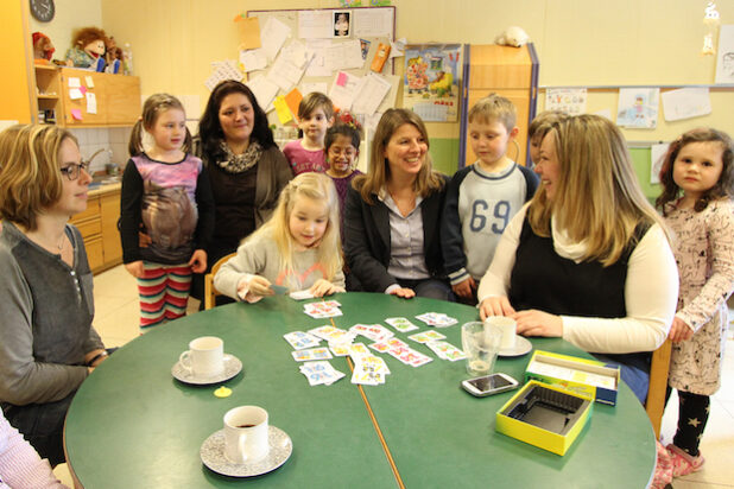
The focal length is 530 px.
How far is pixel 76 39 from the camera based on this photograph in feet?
17.1

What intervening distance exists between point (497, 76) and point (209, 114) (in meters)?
2.68

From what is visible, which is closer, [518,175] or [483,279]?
[483,279]

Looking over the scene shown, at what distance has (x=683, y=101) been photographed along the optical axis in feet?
15.0

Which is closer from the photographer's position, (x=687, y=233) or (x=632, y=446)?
(x=632, y=446)

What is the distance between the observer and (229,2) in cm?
525

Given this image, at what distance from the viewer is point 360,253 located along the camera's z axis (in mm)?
2502

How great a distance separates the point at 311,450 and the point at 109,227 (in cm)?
455

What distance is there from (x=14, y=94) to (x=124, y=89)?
62.6 inches

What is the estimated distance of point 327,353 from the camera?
1.49 metres

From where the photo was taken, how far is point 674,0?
4.48 metres

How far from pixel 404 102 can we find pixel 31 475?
4442 millimetres

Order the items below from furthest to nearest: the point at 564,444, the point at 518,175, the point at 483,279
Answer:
the point at 518,175, the point at 483,279, the point at 564,444

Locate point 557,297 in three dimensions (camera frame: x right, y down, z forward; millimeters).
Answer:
(655, 182, 1829)

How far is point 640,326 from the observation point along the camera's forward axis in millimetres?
1632

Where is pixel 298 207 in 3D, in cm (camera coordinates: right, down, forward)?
(-27, -15, 209)

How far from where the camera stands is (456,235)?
2451mm

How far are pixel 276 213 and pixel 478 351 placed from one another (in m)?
1.13

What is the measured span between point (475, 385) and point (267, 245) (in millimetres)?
1126

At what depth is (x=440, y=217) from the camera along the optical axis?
250cm

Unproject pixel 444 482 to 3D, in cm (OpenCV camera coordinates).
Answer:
(14, 44, 97)

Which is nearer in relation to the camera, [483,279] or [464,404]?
[464,404]

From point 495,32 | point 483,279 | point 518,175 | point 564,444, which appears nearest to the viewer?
point 564,444
